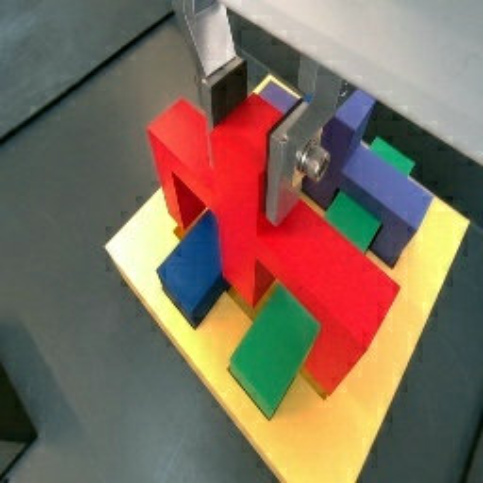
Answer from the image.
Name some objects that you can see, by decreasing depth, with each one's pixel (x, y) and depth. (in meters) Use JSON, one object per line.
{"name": "purple block", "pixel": [274, 95], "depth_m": 0.264}
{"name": "green block", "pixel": [399, 161], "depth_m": 0.253}
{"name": "green block", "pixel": [349, 217], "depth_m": 0.231}
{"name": "purple block", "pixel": [387, 193], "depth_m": 0.221}
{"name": "blue block", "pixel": [191, 274], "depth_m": 0.213}
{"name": "blue block", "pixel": [342, 134], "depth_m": 0.212}
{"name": "yellow board", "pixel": [312, 436], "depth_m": 0.197}
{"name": "green block", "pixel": [272, 351], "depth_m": 0.193}

